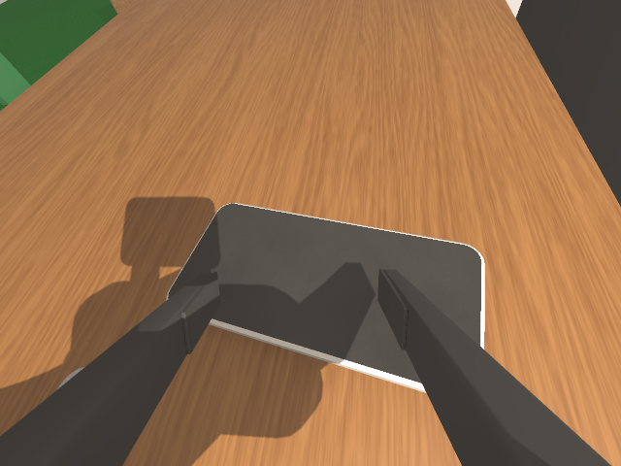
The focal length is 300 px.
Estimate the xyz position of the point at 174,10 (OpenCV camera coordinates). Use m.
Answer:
(-0.211, -0.344, 0.458)

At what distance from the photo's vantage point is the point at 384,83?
0.270 metres

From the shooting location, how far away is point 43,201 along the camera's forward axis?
9.28 inches

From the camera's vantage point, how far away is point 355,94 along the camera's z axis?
26.6cm

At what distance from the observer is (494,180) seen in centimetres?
19.1

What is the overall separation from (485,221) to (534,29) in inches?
33.57

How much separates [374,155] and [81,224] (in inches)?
8.60

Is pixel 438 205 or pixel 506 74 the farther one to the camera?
pixel 506 74

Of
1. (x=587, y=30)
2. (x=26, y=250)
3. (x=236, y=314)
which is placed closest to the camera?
(x=236, y=314)

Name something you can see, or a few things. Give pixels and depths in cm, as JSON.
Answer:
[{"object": "phone", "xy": [330, 284], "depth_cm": 15.5}]

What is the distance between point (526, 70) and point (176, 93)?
32.9cm

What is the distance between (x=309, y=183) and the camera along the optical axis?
21.0 cm

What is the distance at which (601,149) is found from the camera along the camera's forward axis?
1.612 ft

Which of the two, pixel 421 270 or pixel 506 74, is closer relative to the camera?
pixel 421 270

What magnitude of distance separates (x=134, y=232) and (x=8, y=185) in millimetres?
151

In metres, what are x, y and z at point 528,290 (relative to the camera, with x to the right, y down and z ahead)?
(0.109, 0.029, 0.148)

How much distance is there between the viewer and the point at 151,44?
15.43 inches

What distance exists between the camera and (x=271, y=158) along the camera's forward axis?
0.230 metres
